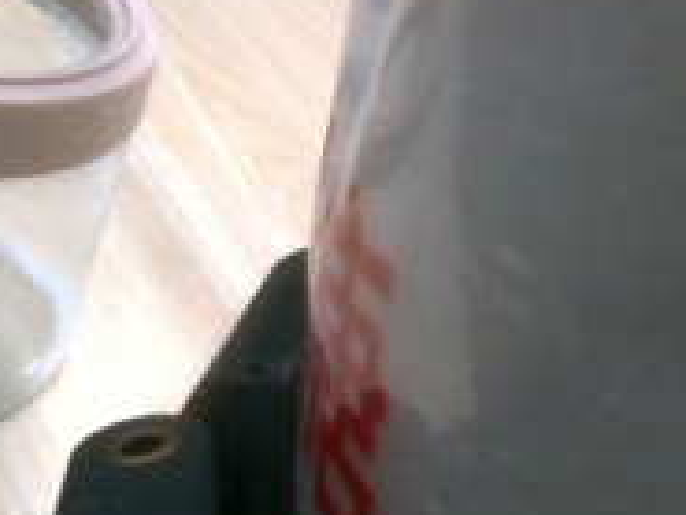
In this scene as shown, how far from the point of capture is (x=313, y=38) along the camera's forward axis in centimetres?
41.9

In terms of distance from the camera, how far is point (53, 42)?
16.9 centimetres

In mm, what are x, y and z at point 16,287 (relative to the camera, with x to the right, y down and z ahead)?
(-66, 6, 177)

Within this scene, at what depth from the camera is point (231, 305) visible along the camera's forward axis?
256 mm

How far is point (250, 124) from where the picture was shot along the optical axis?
1.108 feet

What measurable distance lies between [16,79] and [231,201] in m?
0.157

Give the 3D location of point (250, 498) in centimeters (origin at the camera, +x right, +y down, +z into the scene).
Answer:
(-0.9, 2.3, 8.1)

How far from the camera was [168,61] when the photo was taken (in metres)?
0.349

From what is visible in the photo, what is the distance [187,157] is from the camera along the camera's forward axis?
303 mm

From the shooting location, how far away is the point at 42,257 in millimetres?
175

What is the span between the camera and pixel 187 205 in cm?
28.3

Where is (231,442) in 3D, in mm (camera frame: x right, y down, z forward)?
(-10, 18, 81)

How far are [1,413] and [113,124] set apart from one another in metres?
0.081

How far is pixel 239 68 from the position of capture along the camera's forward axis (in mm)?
368
